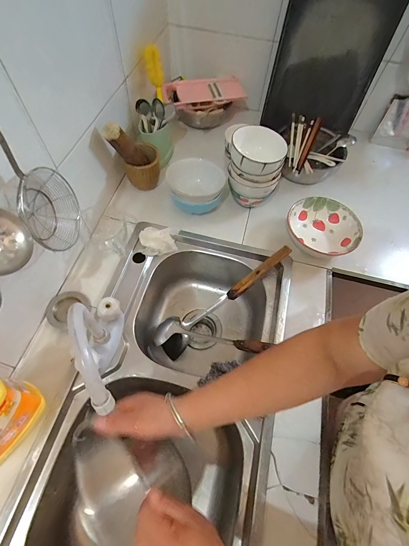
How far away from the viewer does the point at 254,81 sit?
3.100 ft

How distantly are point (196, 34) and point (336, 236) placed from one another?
2.473 feet

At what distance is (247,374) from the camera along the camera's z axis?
0.374 meters

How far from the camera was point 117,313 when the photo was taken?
1.770ft

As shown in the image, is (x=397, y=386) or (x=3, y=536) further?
(x=3, y=536)

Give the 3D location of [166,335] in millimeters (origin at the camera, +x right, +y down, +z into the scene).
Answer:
(-91, 152, 683)

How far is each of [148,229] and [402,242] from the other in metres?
0.821

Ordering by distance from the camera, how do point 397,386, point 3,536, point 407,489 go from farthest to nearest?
point 3,536 → point 397,386 → point 407,489

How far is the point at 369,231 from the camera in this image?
918mm

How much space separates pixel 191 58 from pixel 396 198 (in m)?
0.803

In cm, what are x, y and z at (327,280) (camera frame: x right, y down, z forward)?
(29.5, 1.7, 67.4)

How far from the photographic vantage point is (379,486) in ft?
0.787

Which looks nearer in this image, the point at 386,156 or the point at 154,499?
the point at 154,499

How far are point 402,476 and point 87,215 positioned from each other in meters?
0.675

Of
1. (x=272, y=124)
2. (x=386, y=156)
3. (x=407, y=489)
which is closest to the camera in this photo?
(x=407, y=489)

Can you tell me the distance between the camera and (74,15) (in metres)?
0.564

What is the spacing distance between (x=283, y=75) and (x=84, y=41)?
54.1 centimetres

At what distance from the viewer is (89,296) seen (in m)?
0.620

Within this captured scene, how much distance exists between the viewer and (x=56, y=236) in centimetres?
51.4

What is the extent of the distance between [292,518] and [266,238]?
0.547 m

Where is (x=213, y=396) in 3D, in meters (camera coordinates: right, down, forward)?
(0.012, 0.163, 0.372)

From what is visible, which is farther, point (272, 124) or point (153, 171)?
point (272, 124)

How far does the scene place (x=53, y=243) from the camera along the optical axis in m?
0.512
